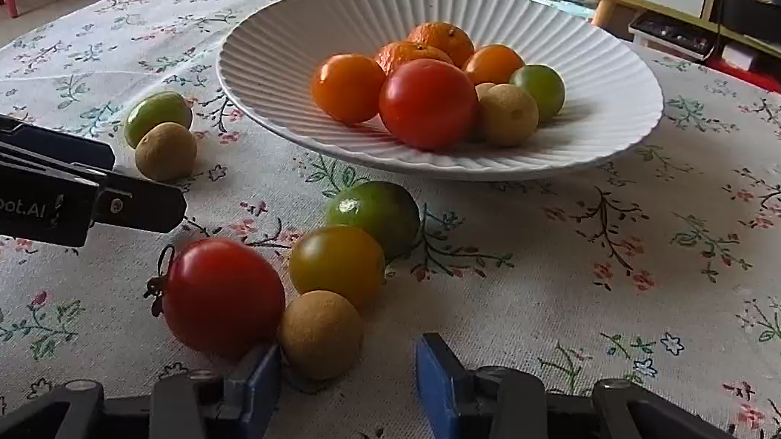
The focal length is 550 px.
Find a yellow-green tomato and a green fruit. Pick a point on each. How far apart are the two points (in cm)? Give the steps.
Yellow-green tomato: at (337, 265), depth: about 16.9 cm
Green fruit: at (376, 217), depth: about 18.6 cm
Offset across the image: about 2.0 cm
Depth offset = 18.6 - 16.9 = 1.7 cm
Total distance = sqrt(offset across the image^2 + depth offset^2) = sqrt(2.0^2 + 1.7^2) = 2.6 cm
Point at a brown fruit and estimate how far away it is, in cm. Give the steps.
Pixel: (320, 335)
Opposite edges: (313, 384), (329, 291)
Apparent size = sqrt((329 - 313)^2 + (384 - 291)^2) = 94 px
Real size: about 2.7 cm
Depth = focal length * real size / apparent size = 550 * 2.7 / 94 = 15.8 cm
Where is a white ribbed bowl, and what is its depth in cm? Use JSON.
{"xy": [278, 45], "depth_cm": 26.9}
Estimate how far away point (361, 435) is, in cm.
14.5
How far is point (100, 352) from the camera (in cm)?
16.7
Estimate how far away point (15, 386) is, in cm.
15.4
